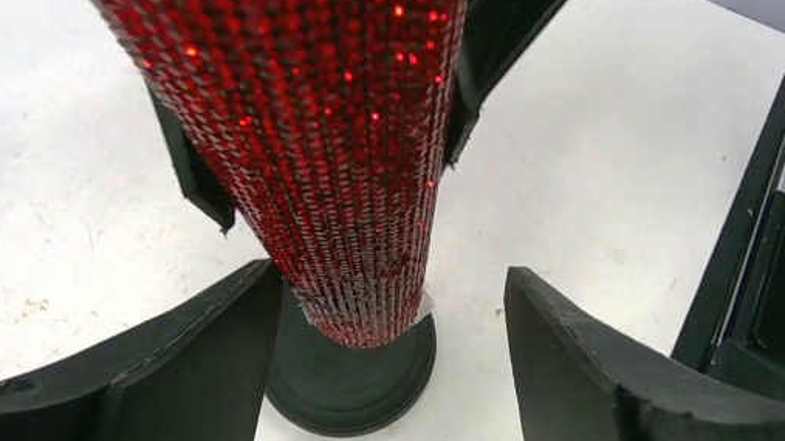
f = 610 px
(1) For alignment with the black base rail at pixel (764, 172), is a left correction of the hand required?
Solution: nope
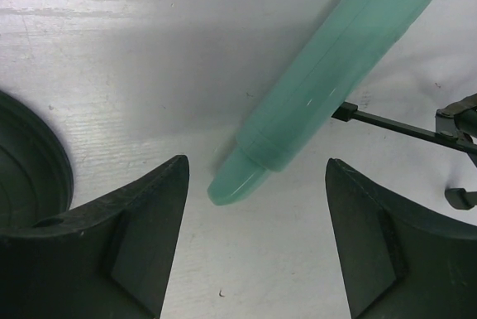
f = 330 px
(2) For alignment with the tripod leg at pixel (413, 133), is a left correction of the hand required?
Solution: nope
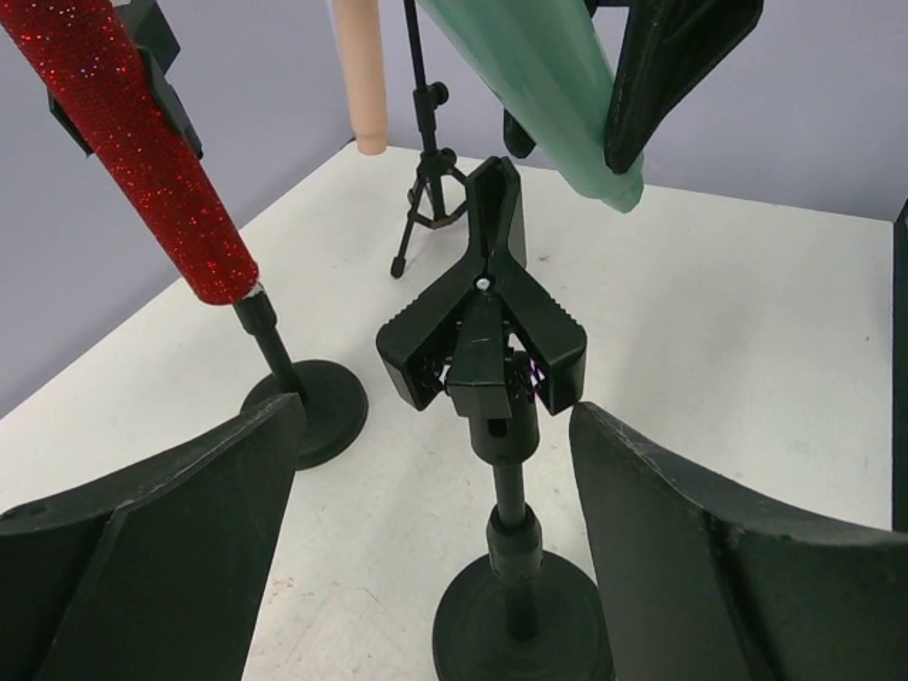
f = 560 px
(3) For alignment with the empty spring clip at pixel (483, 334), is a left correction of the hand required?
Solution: nope
